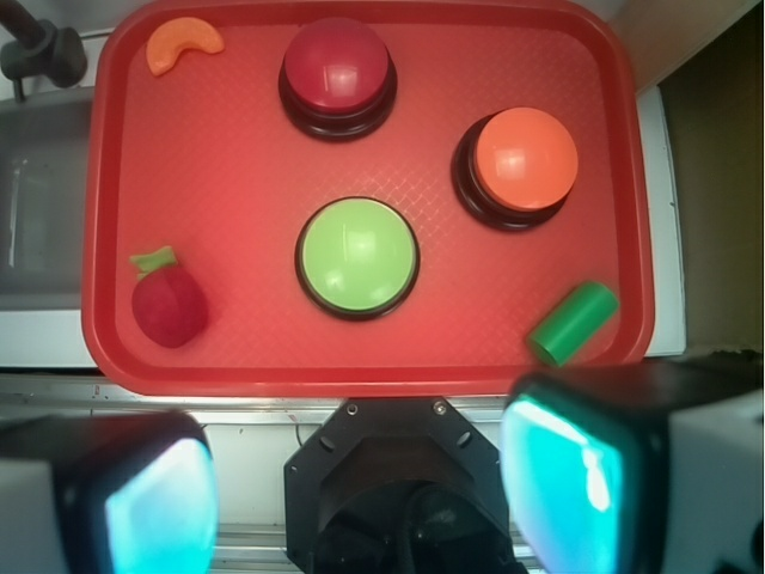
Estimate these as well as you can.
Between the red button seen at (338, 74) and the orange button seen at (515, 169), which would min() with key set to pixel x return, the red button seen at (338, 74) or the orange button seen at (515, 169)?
the red button

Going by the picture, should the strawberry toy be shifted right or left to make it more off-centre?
left

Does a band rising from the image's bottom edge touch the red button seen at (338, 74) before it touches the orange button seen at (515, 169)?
no

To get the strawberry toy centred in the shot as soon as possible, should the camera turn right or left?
left

